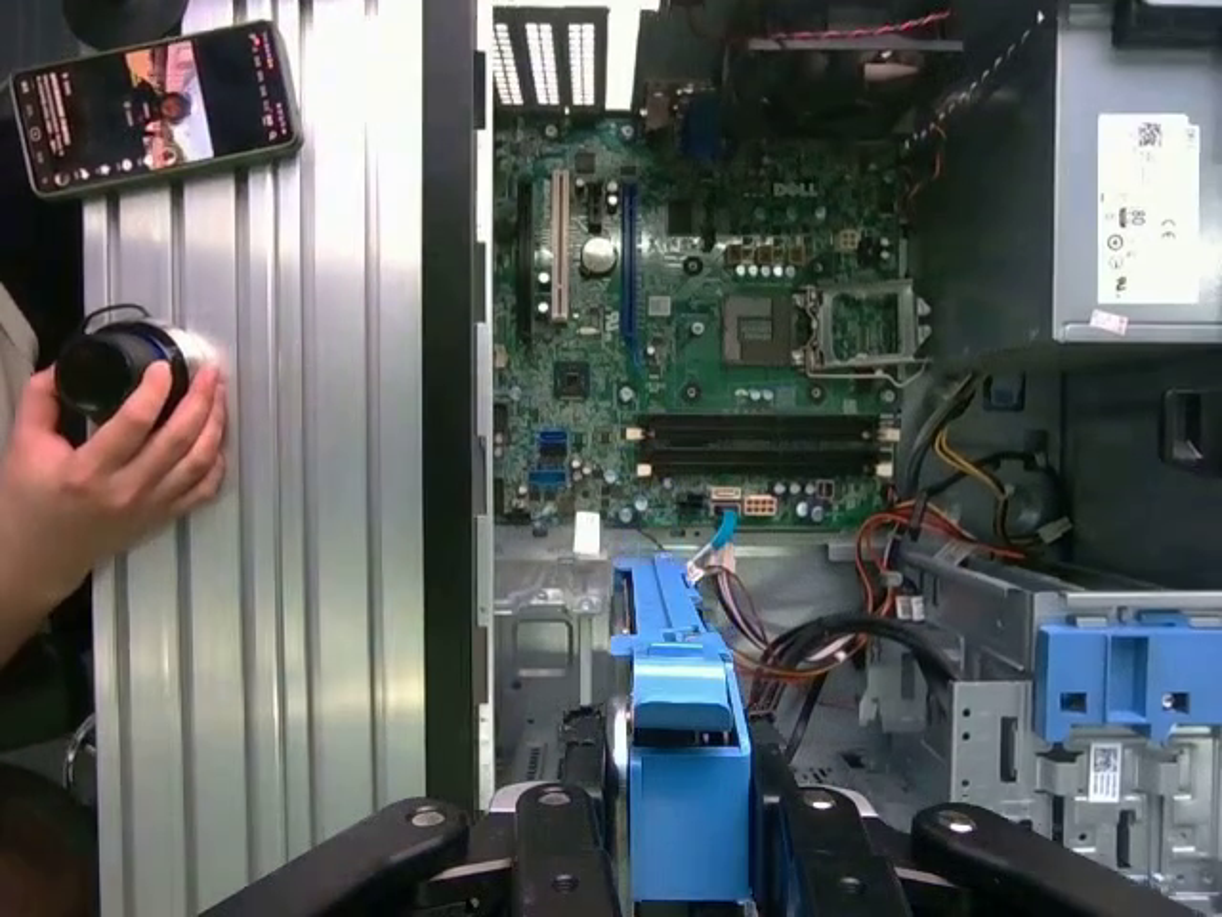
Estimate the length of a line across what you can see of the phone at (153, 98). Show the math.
Physical size ≈ 7.6 cm
Endpoints: (144, 48), (168, 174)
Size in pixels = √((168 − 144)² + (174 − 48)²) = 128 px
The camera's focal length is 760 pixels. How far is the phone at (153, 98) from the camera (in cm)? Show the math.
Distance from the camera = focal length × physical size / size in pixels = 760 × 7.6 / 128 = 45.1 cm
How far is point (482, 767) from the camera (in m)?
0.303
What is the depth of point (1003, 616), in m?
0.339
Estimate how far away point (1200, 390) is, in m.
0.320
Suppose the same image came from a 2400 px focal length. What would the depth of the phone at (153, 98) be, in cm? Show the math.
Distance from the camera = focal length × physical size / size in pixels = 2400 × 7.6 / 128 = 142.5 cm
